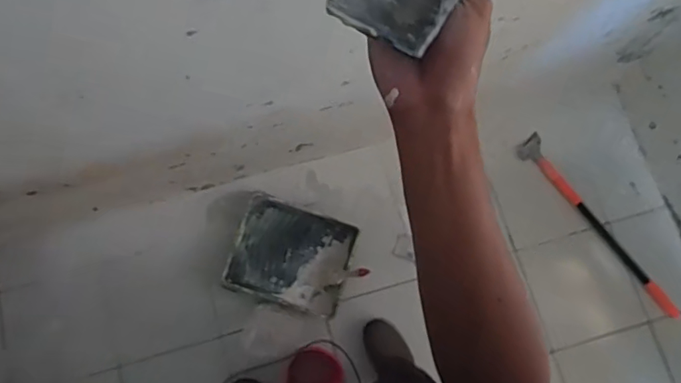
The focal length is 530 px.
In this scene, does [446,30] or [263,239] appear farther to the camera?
[263,239]

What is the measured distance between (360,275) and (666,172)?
951 mm

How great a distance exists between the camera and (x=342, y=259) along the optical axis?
154.5cm

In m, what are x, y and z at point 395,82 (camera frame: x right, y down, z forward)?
(0.036, -0.073, 0.355)

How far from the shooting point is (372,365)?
1490 millimetres

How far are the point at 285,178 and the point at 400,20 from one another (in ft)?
4.449

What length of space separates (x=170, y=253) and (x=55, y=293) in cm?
33.7

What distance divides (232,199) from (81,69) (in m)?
0.810

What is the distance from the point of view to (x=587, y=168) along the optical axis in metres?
1.758

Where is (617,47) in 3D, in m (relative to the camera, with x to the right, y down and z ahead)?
(0.745, -0.389, 1.446)

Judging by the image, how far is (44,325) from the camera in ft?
4.944

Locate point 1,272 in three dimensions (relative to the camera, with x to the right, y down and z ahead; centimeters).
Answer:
(-96.7, 23.0, 149.3)

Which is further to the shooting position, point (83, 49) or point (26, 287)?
point (26, 287)

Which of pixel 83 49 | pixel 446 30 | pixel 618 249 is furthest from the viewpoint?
pixel 618 249

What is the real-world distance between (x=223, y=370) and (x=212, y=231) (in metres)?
0.400

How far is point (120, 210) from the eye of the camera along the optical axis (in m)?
1.563

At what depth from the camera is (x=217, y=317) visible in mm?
1610

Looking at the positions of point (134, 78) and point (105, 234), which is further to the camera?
point (105, 234)

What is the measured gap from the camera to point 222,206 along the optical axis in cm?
160.2

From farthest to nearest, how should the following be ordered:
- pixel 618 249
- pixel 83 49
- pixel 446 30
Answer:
pixel 618 249, pixel 83 49, pixel 446 30

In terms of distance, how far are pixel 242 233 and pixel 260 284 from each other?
15.5 cm

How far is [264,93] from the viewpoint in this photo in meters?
1.096

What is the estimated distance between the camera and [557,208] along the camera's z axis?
1.637 metres
